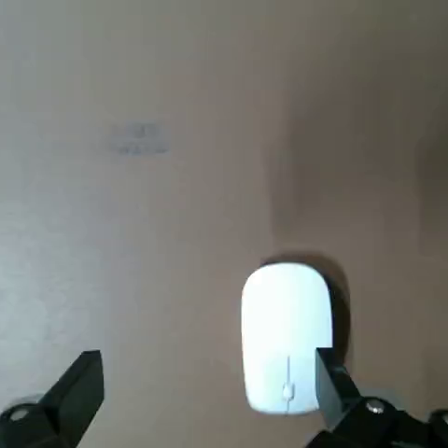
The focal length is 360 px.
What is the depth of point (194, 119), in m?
0.23
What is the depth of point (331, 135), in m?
0.23
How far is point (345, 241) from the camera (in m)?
0.24
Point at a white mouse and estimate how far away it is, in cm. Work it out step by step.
Position in the image: (285, 302)
Edges: (242, 338), (331, 338)
Span in pixels = 331 − 242 = 89 px
Physical span ≈ 5.9 cm
Distance from the camera = focal length × physical span ÷ span in pixels = 360 × 5.9 ÷ 89 = 23.9 cm
